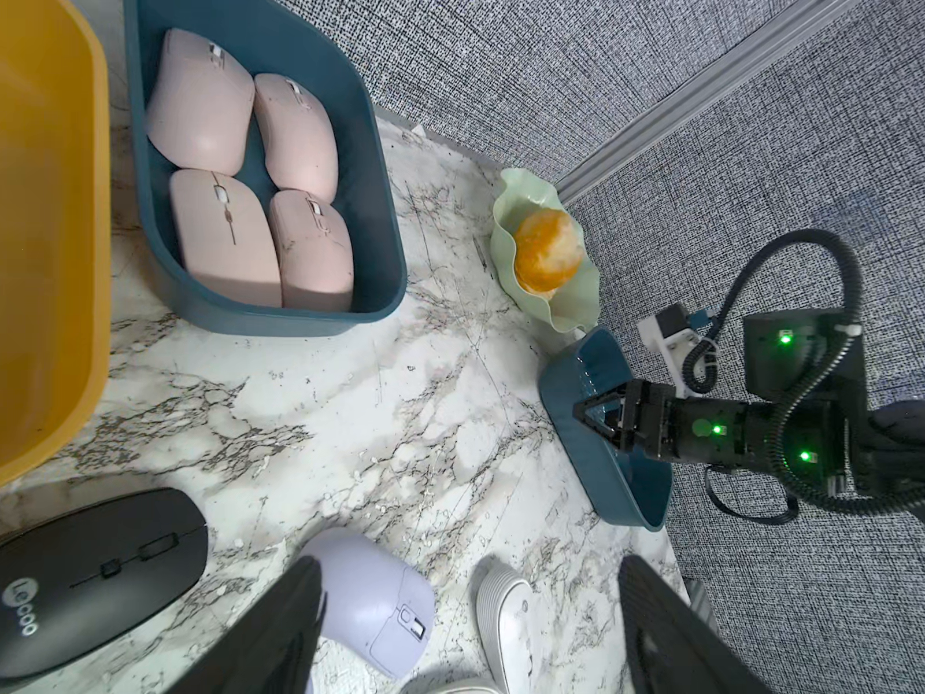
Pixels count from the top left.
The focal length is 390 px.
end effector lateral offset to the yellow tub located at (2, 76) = left by 10 inches
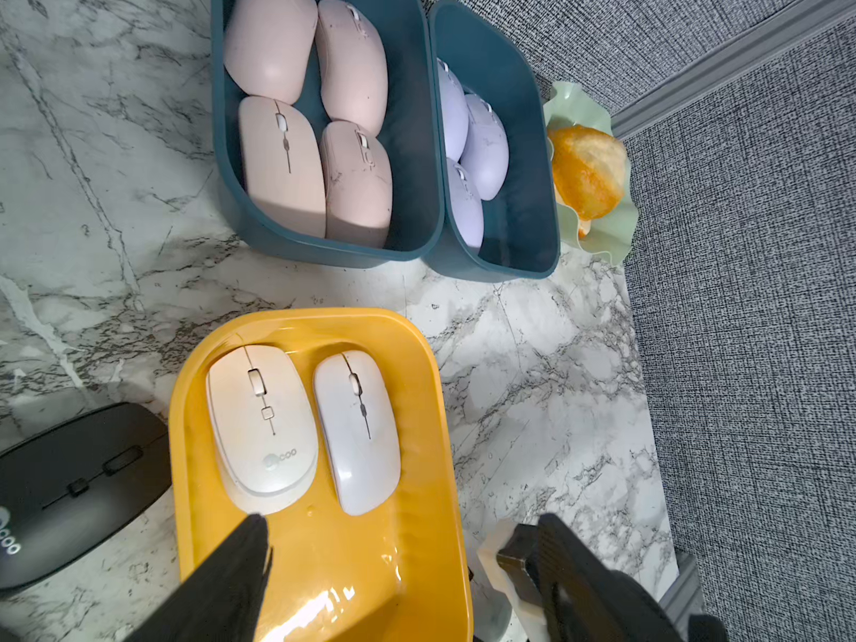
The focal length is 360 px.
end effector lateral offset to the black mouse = left by 6 inches
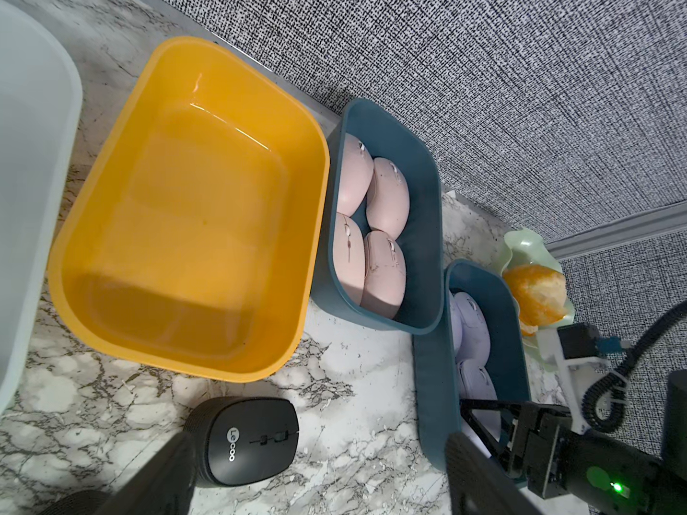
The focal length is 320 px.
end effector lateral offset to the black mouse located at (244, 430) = left by 2 inches
